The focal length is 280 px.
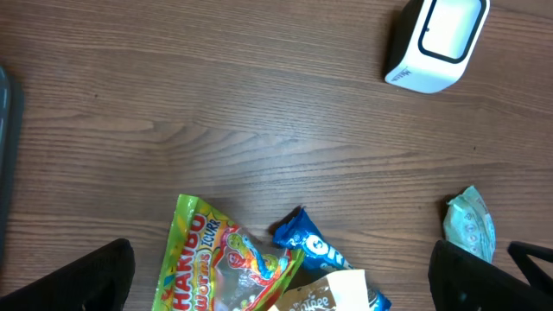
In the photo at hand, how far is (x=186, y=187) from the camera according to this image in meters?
0.36

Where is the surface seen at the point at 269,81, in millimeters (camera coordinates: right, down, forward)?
(-12, -102, 383)

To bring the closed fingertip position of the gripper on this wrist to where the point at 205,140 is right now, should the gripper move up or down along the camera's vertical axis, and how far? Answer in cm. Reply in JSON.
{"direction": "up", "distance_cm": 5.5}

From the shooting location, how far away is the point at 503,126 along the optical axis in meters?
0.45

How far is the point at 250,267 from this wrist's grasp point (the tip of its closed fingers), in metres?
0.23

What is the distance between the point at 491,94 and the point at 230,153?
0.43 metres

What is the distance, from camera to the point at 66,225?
330 millimetres

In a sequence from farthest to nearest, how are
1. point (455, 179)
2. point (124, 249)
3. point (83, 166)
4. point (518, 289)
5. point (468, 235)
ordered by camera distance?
point (455, 179)
point (468, 235)
point (83, 166)
point (124, 249)
point (518, 289)

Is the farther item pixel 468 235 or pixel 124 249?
pixel 468 235

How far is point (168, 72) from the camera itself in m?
0.36

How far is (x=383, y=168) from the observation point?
0.41 metres

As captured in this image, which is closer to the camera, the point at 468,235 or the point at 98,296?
the point at 98,296

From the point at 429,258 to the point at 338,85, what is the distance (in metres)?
0.34

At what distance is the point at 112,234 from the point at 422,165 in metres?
0.43

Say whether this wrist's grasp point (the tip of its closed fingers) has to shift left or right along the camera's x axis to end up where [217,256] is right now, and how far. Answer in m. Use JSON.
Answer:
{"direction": "left", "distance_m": 0.068}

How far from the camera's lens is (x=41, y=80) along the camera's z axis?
1.089 feet

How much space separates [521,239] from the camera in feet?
1.47

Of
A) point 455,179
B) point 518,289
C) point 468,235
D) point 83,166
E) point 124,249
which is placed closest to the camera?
point 518,289

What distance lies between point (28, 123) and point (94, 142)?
0.08m

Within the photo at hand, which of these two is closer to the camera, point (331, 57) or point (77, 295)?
point (77, 295)

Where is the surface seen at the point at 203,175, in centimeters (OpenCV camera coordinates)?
(-9.6, 2.5, 36.2)

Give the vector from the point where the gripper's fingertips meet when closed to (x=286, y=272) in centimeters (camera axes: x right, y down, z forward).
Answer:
(1.1, 9.9, 22.5)

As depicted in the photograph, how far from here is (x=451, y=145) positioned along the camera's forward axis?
1.418ft

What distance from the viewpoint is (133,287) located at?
341 mm

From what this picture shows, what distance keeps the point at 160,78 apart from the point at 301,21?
0.687 feet

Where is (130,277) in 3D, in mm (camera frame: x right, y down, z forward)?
(-50, 41, 94)

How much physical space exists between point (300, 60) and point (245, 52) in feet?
0.25
